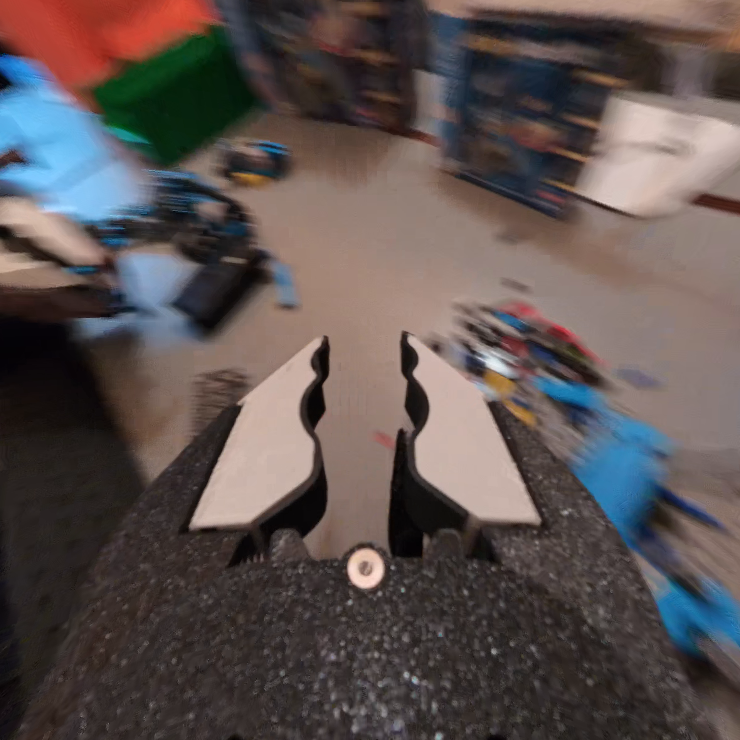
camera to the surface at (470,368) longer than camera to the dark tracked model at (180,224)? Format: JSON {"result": false}
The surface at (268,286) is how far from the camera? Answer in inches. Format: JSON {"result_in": 13.7}
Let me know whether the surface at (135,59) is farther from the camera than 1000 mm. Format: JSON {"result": false}
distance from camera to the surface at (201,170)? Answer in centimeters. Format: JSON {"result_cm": 53.6}
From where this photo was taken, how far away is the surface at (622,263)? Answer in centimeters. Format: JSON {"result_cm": 26.4}
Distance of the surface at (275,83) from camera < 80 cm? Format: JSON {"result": true}
